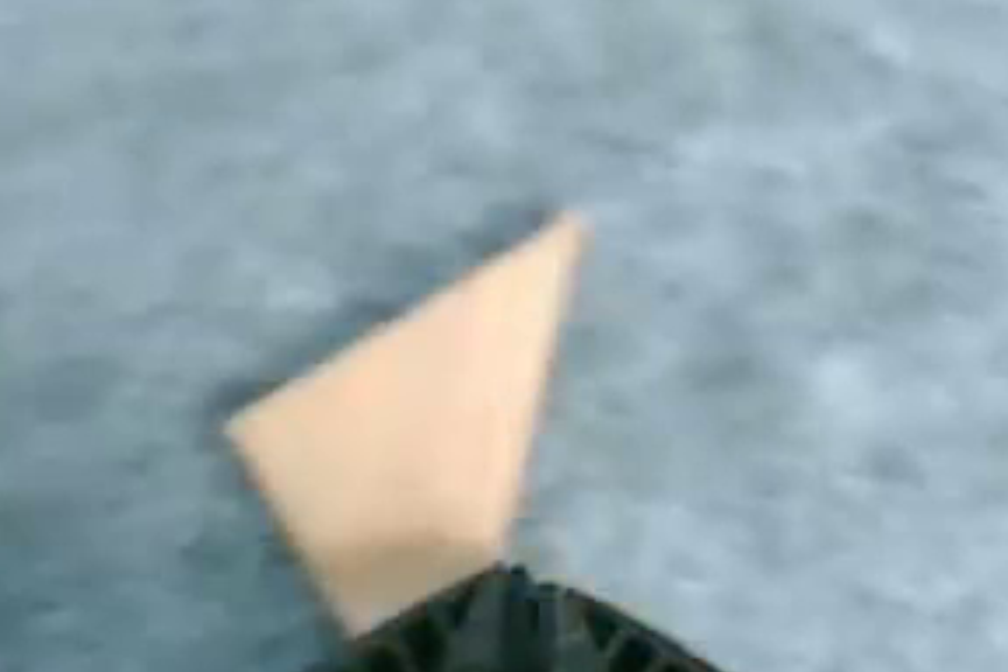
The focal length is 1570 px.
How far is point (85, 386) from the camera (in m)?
0.138
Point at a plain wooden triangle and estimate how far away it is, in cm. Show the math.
Location: (390, 460)
Edges: (397, 320), (514, 512)
Size in the image = √((514 - 397)² + (512 - 320)²) = 225 px
Physical size ≈ 1.8 cm
Distance = focal length × physical size / size in the image = 1570 × 1.8 / 225 = 12.6 cm
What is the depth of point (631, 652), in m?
0.114
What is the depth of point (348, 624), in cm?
12.8
